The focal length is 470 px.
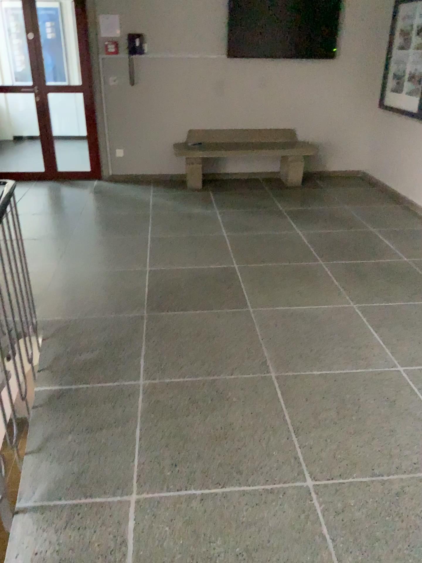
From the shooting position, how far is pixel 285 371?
8.12 feet

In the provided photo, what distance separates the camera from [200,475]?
1860 millimetres

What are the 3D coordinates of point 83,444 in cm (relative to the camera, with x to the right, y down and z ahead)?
(-54, 72, 200)

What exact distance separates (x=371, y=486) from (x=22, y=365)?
59.1 inches

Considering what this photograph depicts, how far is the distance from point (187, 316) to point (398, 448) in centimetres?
144

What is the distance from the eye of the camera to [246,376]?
7.97 ft

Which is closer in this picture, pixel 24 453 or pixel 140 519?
pixel 140 519

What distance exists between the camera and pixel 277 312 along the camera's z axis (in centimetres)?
303

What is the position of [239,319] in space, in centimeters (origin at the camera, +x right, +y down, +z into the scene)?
(19, 27, 295)

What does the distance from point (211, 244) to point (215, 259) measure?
0.32 meters

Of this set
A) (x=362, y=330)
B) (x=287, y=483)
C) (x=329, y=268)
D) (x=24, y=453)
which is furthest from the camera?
(x=329, y=268)

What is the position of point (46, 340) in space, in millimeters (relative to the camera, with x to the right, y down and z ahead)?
(-956, 382, 2723)

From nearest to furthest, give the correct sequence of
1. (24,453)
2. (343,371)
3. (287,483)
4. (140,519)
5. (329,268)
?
(140,519), (287,483), (24,453), (343,371), (329,268)

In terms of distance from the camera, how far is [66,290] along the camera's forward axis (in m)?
3.26

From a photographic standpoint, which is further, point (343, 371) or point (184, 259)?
point (184, 259)

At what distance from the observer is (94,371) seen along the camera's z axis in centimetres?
245

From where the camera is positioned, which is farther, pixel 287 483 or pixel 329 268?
pixel 329 268

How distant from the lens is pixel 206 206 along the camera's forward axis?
16.2 feet

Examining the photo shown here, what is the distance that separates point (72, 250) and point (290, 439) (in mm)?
2540

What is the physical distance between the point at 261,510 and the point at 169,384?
0.81 m

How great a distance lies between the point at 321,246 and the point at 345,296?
0.90m

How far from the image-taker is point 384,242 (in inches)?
162

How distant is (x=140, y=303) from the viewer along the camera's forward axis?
311cm
